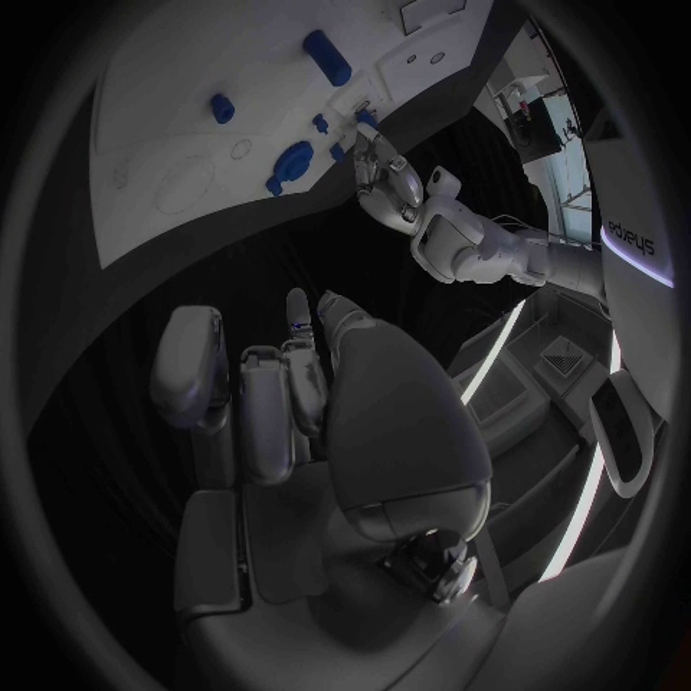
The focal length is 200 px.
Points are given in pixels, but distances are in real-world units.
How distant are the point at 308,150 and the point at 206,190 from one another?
0.144 m

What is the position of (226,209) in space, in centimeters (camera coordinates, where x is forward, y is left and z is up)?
(22.8, 16.7, 15.8)

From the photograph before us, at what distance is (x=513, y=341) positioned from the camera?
2.006 meters

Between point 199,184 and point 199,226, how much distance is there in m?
0.081

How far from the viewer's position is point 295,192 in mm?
357

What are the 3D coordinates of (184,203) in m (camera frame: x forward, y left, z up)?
(0.145, 0.166, 0.120)

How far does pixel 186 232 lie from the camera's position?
19.2 centimetres

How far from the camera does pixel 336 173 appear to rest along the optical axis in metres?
0.408

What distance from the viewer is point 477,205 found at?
0.928m

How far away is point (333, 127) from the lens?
0.216 metres

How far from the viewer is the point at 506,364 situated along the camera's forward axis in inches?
76.33

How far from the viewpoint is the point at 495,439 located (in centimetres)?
163.6

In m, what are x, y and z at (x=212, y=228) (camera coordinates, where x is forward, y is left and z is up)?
(0.237, 0.196, 0.142)

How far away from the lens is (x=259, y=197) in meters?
0.267
